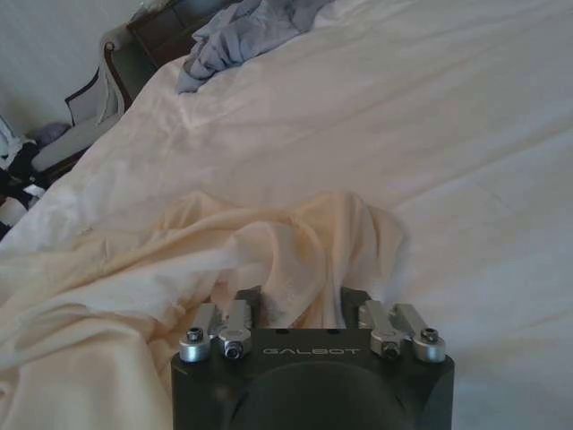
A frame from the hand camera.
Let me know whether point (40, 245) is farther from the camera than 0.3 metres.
yep
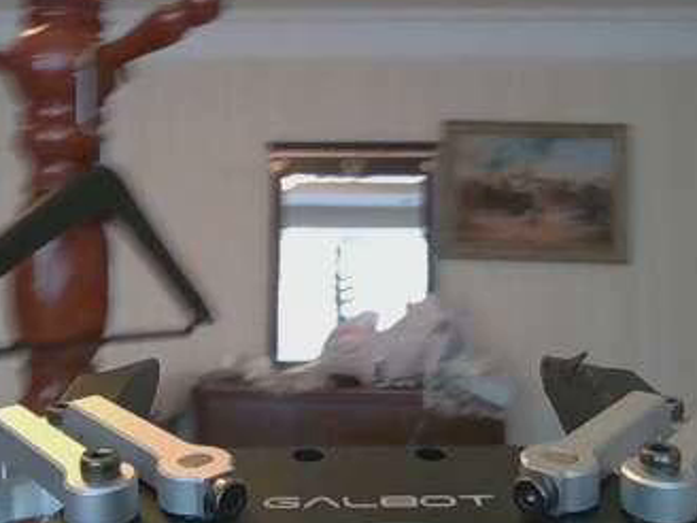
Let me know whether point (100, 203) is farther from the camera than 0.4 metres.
yep
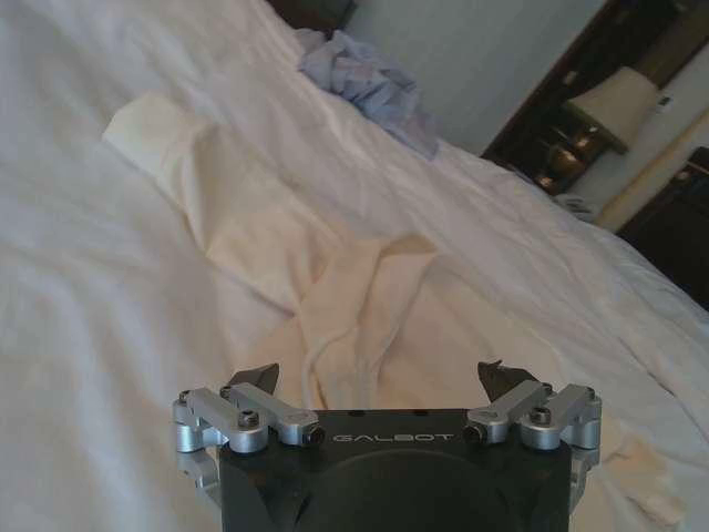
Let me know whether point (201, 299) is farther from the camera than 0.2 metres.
yep
